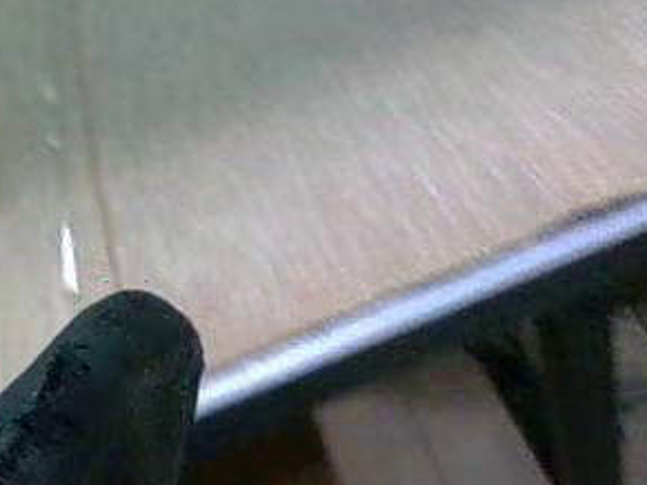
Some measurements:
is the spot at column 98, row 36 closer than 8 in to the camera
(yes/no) No
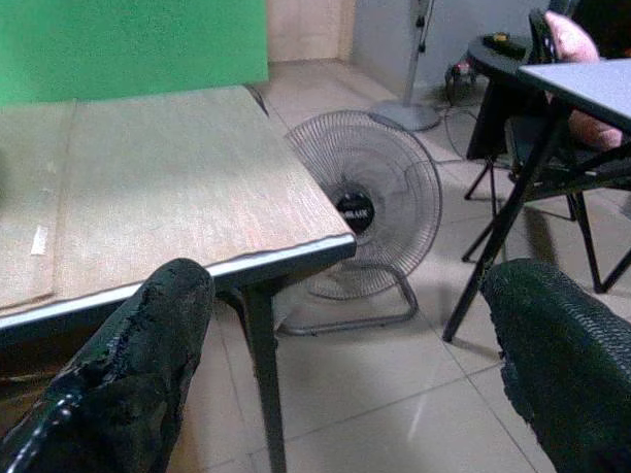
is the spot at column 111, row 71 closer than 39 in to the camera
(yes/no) Yes
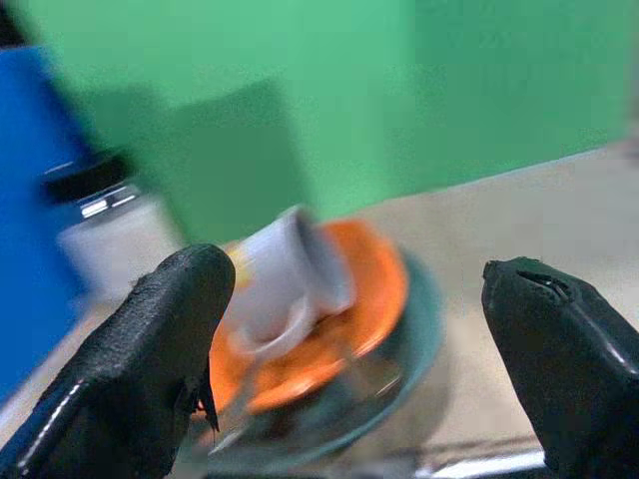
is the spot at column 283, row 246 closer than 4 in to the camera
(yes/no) No
